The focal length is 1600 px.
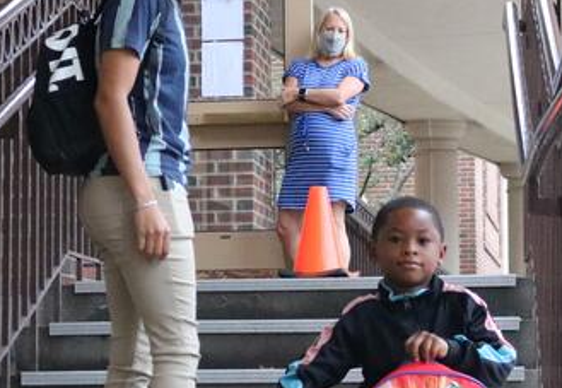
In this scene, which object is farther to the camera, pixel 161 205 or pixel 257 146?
pixel 257 146

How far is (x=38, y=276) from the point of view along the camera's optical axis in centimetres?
582

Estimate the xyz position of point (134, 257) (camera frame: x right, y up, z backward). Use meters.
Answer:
(-0.38, -0.16, -4.16)

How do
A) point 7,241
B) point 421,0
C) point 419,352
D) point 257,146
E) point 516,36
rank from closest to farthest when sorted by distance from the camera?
point 419,352, point 7,241, point 516,36, point 257,146, point 421,0

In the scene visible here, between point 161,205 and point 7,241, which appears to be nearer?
point 161,205

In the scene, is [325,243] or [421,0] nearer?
[325,243]

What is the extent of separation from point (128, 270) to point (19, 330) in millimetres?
1481

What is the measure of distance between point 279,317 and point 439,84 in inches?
439

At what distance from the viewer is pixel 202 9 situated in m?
9.36

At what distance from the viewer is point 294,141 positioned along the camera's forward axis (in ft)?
26.1

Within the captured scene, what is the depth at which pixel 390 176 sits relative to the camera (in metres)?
27.4

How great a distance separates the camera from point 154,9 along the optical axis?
4184mm

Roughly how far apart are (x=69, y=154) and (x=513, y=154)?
19.0 m

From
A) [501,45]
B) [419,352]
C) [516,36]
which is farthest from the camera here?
[501,45]

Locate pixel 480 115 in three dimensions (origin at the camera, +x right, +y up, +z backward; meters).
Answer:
(2.39, 0.94, -19.08)

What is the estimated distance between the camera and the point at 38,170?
5901 millimetres

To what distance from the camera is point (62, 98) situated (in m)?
4.24

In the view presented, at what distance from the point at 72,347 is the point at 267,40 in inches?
167

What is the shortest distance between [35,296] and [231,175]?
392 centimetres

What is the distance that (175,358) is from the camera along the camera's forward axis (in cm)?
414

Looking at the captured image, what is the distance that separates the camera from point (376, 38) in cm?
1431

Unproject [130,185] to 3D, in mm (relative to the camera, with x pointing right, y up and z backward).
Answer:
(-383, 21, -4103)

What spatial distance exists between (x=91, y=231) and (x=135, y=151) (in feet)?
1.03
